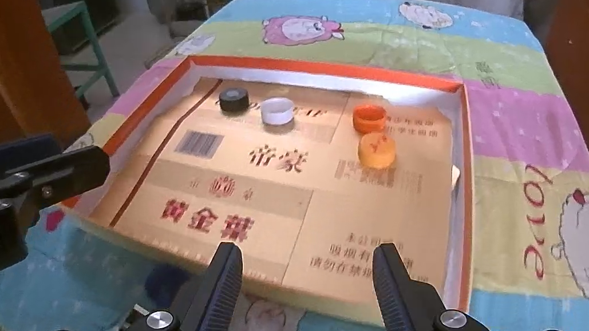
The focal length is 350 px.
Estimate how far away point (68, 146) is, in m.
0.331
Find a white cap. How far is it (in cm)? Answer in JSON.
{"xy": [276, 110], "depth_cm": 32.0}
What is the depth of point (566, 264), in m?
0.204
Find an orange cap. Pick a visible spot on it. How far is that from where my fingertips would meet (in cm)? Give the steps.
Where the fingertips would meet: at (312, 257), depth ≈ 12.9 cm
Orange cap: at (375, 148), depth ≈ 27.1 cm
Forward = object depth - fingertip depth = 27.1 - 12.9 = 14.2 cm
Right of the fingertips ≈ 4.9 cm
Down from the fingertips ≈ -4.5 cm
Total distance = √(forward² + right² + down²) = √(14.2² + 4.9² + (-4.5)²) = 15.7 cm
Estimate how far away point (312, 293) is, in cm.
18.0
